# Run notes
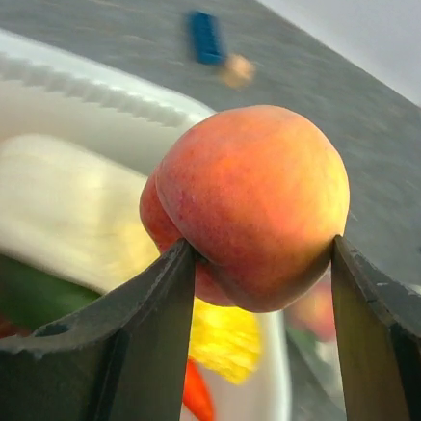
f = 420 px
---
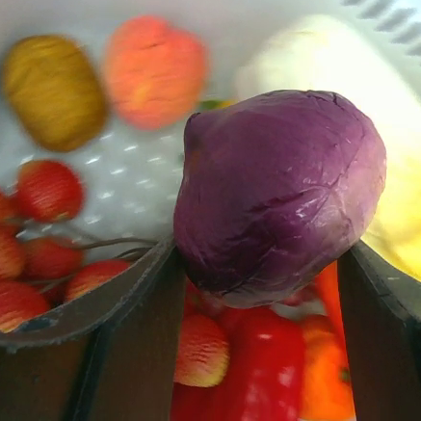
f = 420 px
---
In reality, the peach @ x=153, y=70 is 6.0 cm wide.
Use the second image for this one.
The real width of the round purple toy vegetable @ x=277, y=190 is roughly 5.8 cm.
